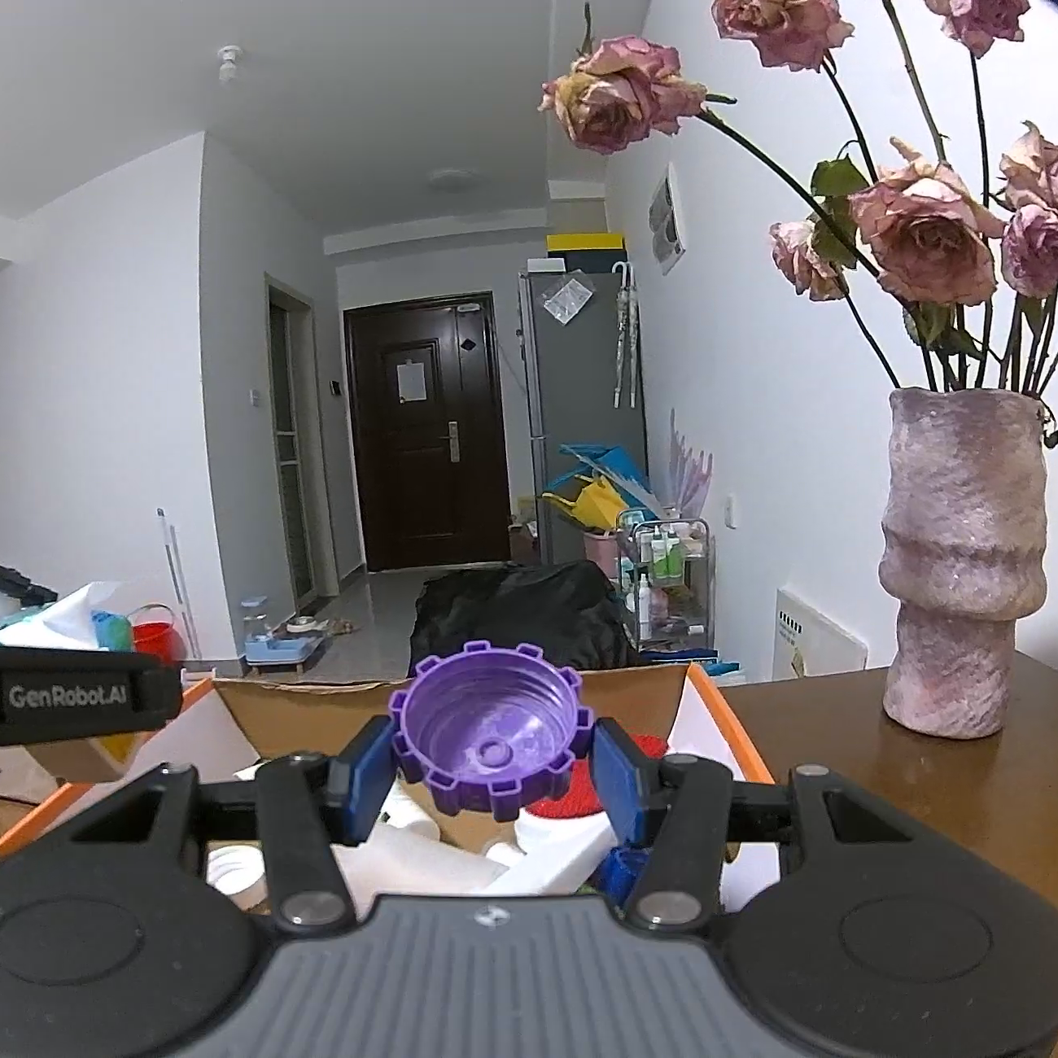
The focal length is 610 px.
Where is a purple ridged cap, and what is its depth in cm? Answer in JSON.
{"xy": [489, 733], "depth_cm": 14.8}
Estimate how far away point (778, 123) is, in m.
0.875
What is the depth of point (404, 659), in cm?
277.4
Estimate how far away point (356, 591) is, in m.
4.138
